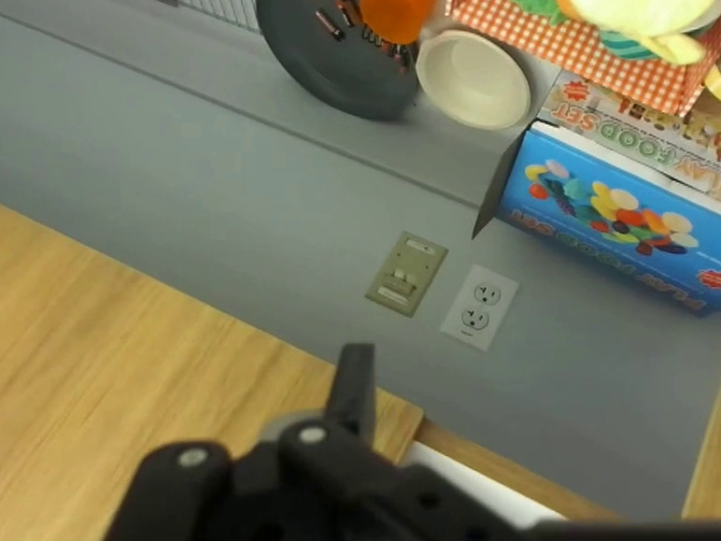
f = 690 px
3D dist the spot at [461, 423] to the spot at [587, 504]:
401 millimeters
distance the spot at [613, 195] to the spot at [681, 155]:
72 millimeters
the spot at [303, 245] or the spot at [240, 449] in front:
the spot at [240, 449]
